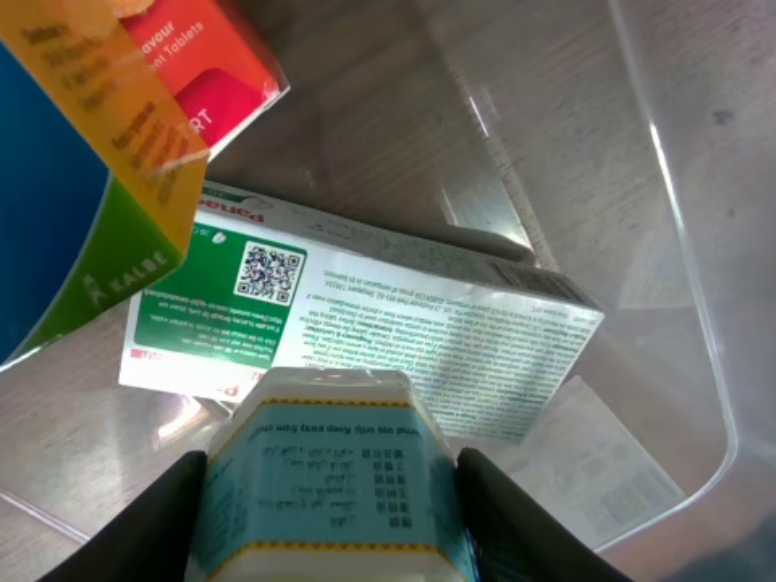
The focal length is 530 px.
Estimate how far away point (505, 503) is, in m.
0.074
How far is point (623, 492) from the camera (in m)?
0.141
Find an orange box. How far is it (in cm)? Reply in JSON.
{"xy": [204, 50], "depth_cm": 8.7}
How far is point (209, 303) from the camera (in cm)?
12.5
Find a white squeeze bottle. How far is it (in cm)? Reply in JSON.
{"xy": [330, 506], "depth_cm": 6.8}
